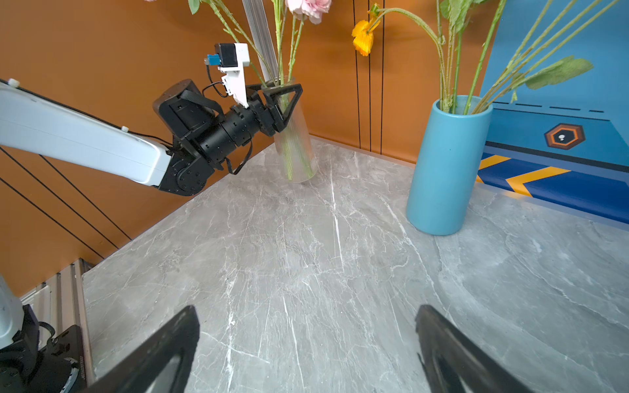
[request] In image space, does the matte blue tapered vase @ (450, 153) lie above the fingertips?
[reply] Yes
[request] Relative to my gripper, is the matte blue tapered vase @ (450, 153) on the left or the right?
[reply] Right
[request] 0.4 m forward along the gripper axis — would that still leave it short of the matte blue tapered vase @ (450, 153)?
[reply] No
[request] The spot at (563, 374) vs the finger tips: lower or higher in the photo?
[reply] Lower
